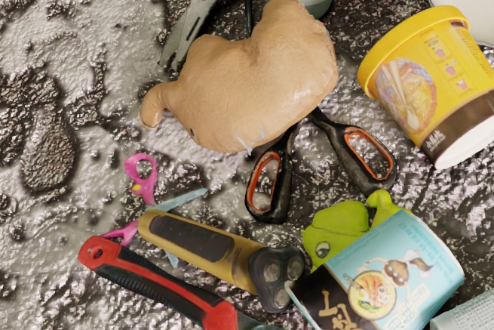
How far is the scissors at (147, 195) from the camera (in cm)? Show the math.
Edges: (155, 160), (121, 244)
Physical size across the view ≈ 9.1 cm
Size in pixels = √((155 − 121)² + (244 − 160)²) = 91 px
Focal length ≈ 690 px
Depth = focal length × physical size ÷ size in pixels = 690 × 9.1 ÷ 91 = 69.0 cm
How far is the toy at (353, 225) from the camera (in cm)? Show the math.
Edges: (304, 249), (387, 190)
Physical size across the view ≈ 9.3 cm
Size in pixels = √((387 − 304)² + (249 − 190)²) = 102 px
Depth = focal length × physical size ÷ size in pixels = 690 × 9.3 ÷ 102 = 62.9 cm
